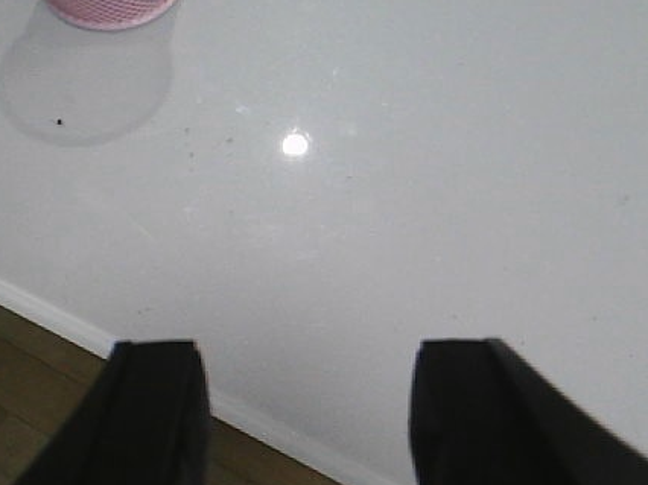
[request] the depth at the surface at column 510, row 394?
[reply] 9.4 centimeters.
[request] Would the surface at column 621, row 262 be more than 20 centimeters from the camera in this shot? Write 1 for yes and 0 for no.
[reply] 1
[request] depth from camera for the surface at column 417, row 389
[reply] 10.8 centimeters.
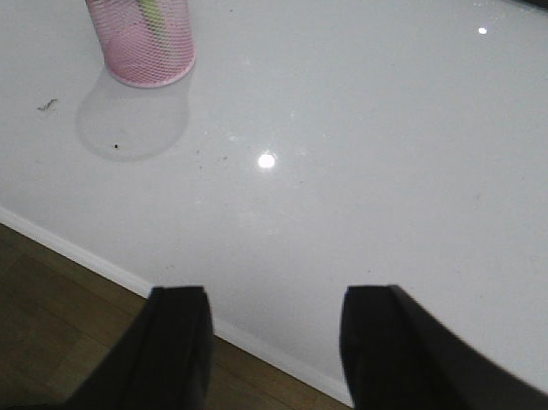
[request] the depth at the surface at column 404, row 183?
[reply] 38.4 centimeters.
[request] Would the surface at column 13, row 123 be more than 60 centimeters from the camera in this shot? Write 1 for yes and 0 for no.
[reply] 0
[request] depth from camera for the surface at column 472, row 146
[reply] 40.5 centimeters.
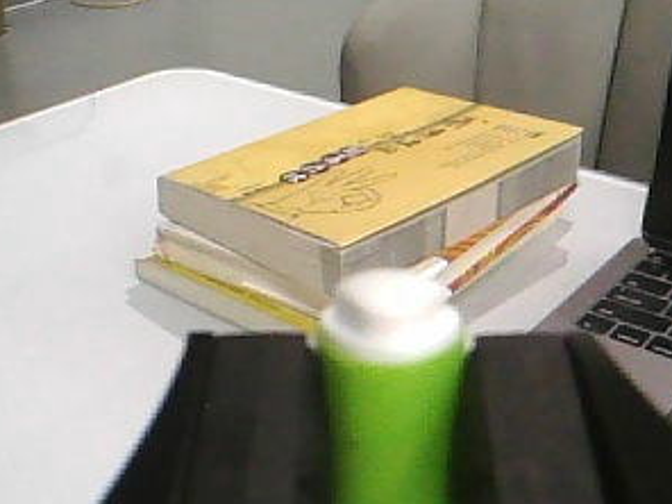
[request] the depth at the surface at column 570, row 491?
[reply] 9.2 centimeters.
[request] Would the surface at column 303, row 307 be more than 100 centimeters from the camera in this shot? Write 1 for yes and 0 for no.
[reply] 0
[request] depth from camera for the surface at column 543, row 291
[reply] 64.2 centimeters.
